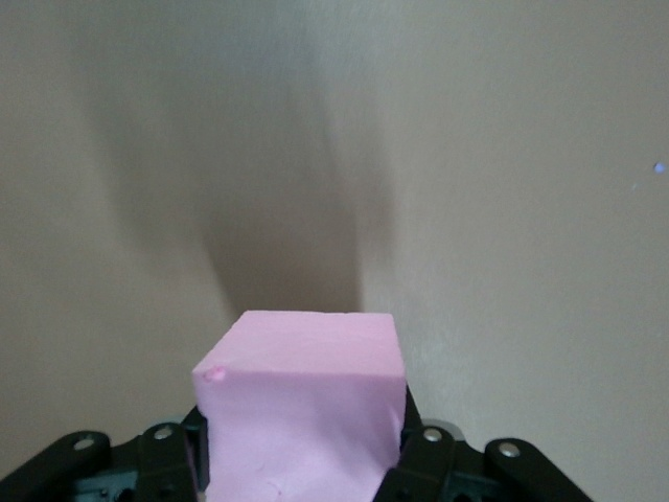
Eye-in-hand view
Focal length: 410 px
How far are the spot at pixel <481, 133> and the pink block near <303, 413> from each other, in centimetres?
16.3
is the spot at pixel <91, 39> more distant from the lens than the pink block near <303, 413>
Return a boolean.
True
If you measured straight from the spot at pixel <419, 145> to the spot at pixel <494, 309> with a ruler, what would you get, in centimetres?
9.8
